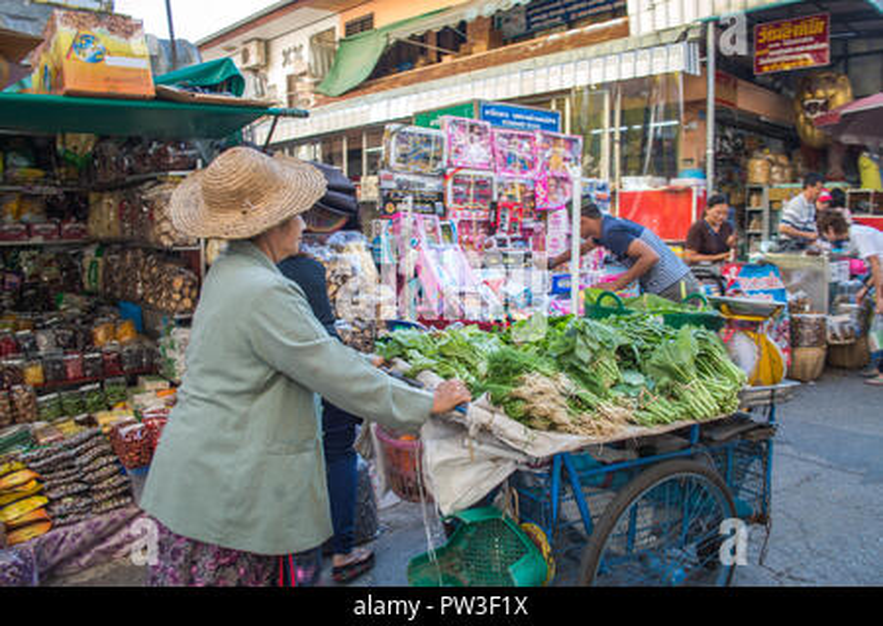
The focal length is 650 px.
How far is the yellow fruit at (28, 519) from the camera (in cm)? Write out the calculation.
Opposite edges: (0, 522), (48, 511)
Physical size ≈ 27.0 cm
Size in the image = √((48 - 0)² + (522 - 511)²) = 49 px
Depth = focal length · physical size / size in the image = 650 · 27.0 / 49 = 358.2 cm
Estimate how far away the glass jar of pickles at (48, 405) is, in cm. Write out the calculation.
Opposite edges: (50, 393), (50, 421)
Physical size ≈ 20.1 cm
Size in the image = 421 - 393 = 28 px
Depth = focal length · physical size / size in the image = 650 · 20.1 / 28 = 466.6 cm
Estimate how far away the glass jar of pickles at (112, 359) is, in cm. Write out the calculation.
Opposite edges: (112, 345), (112, 376)
Physical size ≈ 24.5 cm
Size in the image = 376 - 345 = 31 px
Depth = focal length · physical size / size in the image = 650 · 24.5 / 31 = 513.7 cm
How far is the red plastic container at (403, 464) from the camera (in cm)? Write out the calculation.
Opposite edges: (375, 427), (420, 502)
Physical size ≈ 38.8 cm
Size in the image = √((420 - 375)² + (502 - 427)²) = 87 px
Depth = focal length · physical size / size in the image = 650 · 38.8 / 87 = 289.9 cm
